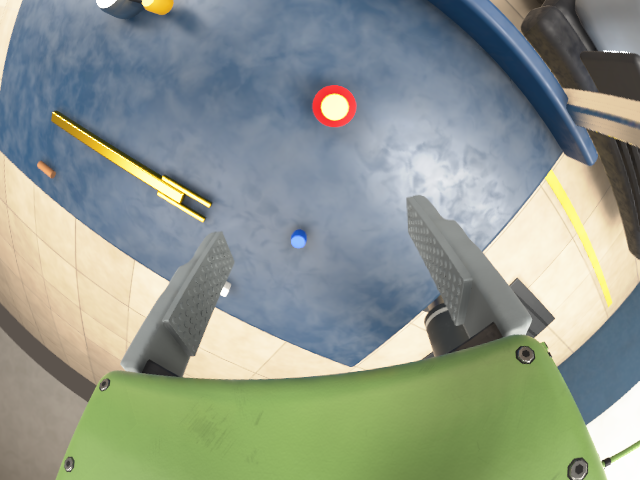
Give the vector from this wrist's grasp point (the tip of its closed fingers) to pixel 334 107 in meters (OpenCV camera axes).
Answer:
(0.017, -0.124, 0.095)

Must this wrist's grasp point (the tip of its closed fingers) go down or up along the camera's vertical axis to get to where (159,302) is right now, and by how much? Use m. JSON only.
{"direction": "down", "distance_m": 0.030}

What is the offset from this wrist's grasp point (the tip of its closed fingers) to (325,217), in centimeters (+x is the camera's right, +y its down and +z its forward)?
(1.1, -2.7, 23.7)

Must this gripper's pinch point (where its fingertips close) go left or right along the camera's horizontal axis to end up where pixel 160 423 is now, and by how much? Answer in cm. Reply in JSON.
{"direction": "left", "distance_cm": 2.8}

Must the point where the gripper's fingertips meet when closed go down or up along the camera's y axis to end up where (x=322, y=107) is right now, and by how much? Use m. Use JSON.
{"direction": "up", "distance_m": 0.124}

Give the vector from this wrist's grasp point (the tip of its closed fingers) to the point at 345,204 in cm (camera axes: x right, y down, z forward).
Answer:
(3.8, -4.4, 22.6)

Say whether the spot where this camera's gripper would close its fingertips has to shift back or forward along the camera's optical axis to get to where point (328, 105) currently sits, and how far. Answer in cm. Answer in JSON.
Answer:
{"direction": "forward", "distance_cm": 9.4}

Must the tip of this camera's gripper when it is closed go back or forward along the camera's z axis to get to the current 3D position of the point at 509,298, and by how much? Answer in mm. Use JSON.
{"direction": "back", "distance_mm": 84}

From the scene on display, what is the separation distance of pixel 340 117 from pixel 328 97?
23mm

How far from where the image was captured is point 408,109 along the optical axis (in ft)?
0.993

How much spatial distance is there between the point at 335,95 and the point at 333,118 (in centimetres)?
2.3

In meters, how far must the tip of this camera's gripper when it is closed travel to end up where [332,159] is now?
0.220

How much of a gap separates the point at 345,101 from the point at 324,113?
2.4 cm

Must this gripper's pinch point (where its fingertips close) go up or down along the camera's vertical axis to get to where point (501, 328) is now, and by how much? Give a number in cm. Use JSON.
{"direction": "down", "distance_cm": 2.8}

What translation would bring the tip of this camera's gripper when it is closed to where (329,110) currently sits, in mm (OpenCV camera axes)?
(12, -121, 97)

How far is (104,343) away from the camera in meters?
2.145

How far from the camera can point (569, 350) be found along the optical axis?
199.9 cm

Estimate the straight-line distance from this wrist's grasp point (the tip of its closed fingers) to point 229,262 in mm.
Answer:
52

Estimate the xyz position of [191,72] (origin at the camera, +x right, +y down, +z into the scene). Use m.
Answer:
(-0.170, -0.221, 0.283)

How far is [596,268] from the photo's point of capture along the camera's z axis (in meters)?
1.419
